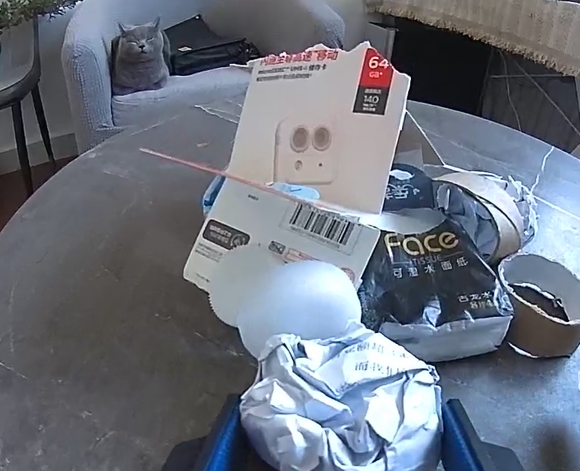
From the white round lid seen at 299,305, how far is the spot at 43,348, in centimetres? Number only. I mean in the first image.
10.6
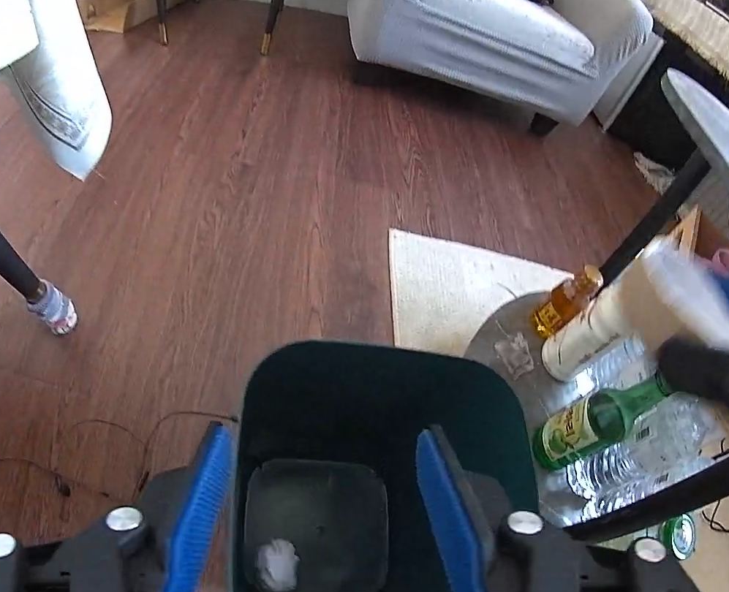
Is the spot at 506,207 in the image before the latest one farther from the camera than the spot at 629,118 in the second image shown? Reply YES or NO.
NO.
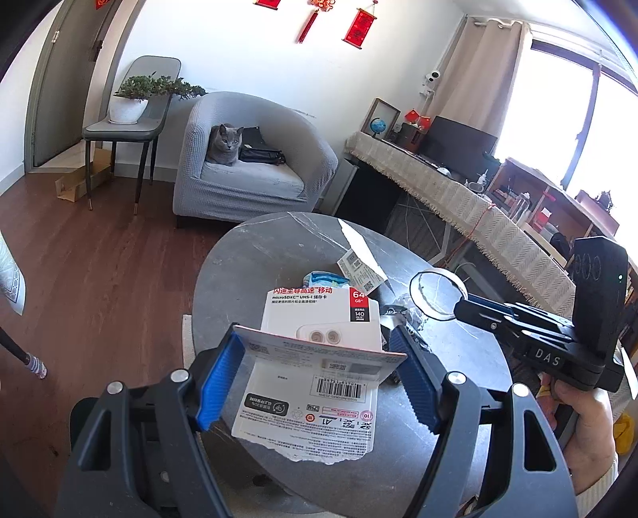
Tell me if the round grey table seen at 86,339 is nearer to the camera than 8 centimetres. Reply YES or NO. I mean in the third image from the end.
NO.
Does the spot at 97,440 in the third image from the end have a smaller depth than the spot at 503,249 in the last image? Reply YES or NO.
YES.
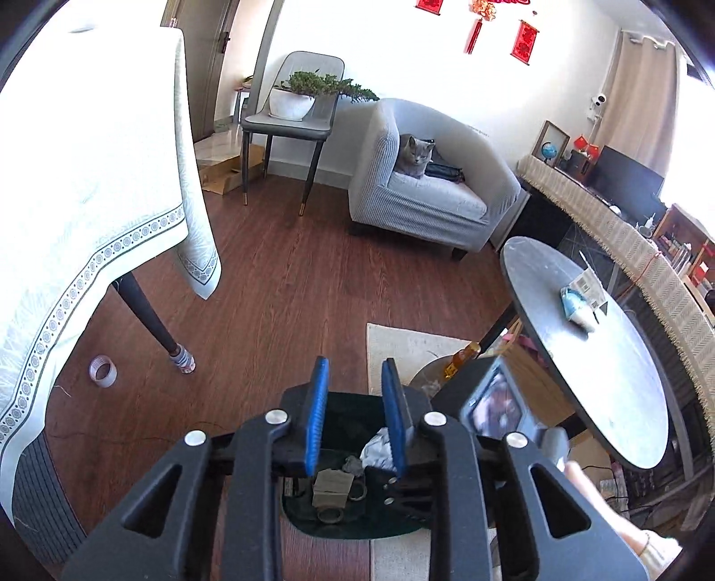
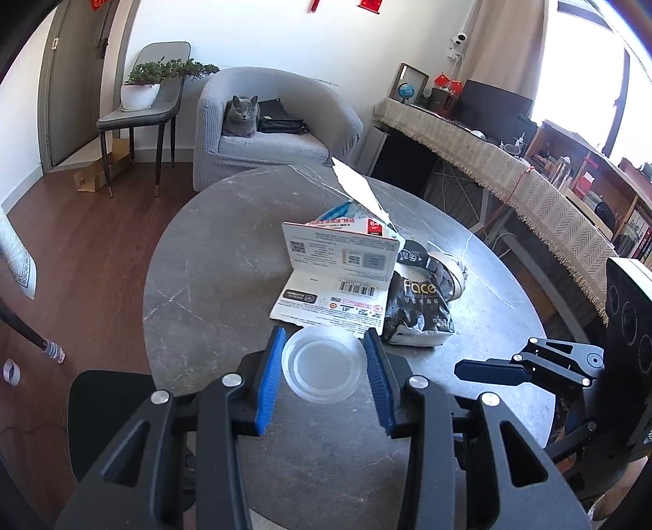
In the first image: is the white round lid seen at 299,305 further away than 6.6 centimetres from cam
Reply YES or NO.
YES.
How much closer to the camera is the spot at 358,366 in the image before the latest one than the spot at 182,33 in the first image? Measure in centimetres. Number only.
44.6
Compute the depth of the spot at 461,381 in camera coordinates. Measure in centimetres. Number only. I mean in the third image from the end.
6.6
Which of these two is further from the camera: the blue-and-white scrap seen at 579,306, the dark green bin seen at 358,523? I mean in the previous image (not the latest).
dark green bin
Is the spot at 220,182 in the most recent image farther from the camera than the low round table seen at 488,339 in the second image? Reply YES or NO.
NO.
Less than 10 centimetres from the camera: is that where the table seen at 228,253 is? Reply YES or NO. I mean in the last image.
NO.
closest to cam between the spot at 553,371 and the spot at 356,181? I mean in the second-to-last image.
spot at 553,371
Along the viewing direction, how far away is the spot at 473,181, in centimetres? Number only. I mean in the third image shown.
118.5
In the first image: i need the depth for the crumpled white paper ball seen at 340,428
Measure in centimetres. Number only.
9.0
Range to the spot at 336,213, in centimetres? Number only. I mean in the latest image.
22.9
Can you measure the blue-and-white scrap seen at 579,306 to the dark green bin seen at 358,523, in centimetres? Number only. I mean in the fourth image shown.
58.6
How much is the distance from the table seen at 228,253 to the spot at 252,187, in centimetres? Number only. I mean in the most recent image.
12.1
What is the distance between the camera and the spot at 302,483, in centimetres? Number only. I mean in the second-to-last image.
49.5
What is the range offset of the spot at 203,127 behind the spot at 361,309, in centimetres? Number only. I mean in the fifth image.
59.0
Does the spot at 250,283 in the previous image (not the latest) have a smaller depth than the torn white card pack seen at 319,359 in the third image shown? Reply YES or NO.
NO.
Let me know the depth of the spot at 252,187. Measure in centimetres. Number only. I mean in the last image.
27.8
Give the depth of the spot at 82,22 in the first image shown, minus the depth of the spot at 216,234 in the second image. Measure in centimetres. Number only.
15.2
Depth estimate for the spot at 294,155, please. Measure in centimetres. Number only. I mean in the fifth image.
97.4
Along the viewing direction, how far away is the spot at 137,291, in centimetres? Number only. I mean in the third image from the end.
70.1
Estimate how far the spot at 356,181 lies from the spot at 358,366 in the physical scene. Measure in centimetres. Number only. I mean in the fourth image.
80.7
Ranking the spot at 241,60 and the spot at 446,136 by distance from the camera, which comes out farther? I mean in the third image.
spot at 446,136
